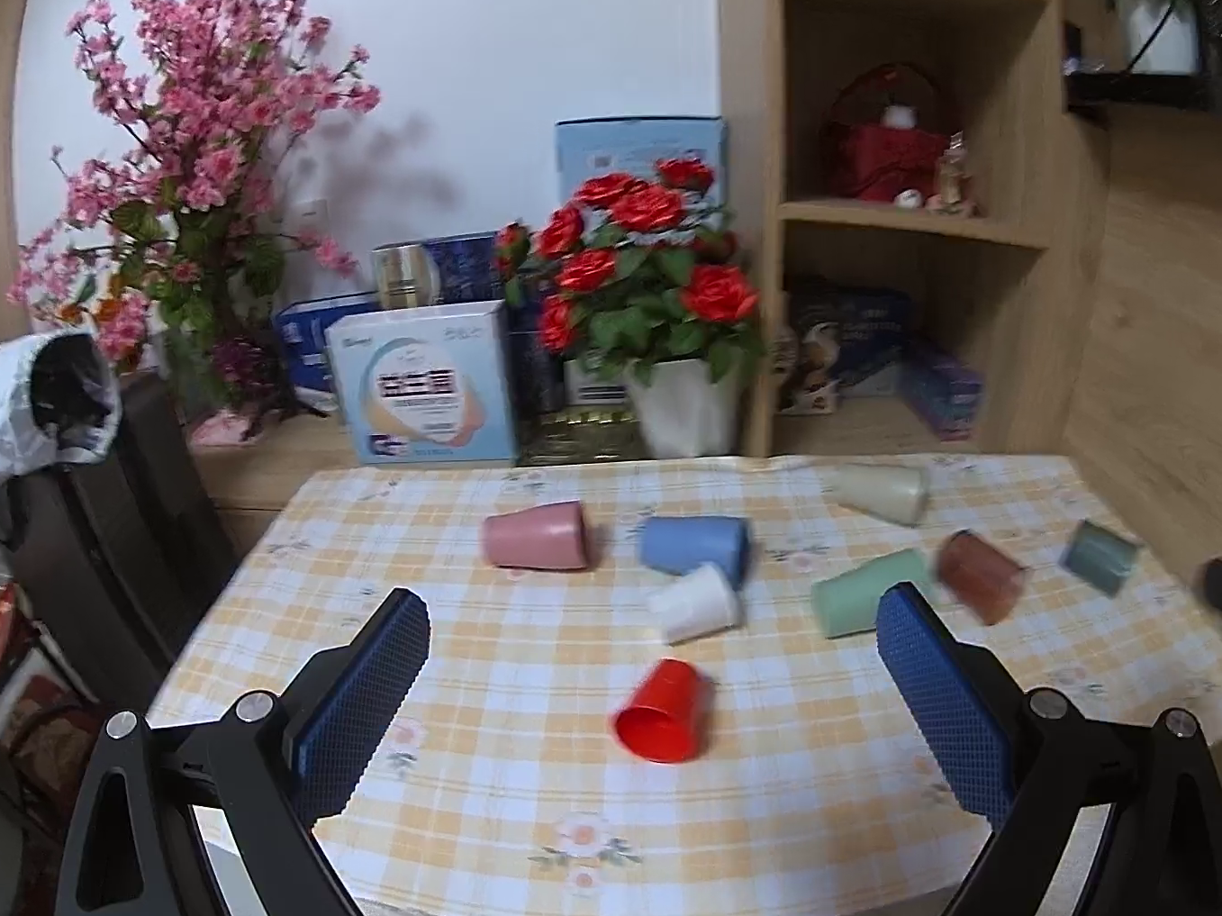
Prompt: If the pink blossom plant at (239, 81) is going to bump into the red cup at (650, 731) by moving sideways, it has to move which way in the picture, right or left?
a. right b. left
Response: a.

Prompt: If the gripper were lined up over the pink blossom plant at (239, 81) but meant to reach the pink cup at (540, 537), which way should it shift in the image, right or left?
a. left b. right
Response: b.

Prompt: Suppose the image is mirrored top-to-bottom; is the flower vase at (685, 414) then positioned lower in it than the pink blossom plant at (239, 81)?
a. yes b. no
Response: b.

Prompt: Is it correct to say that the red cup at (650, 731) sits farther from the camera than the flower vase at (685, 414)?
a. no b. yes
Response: a.

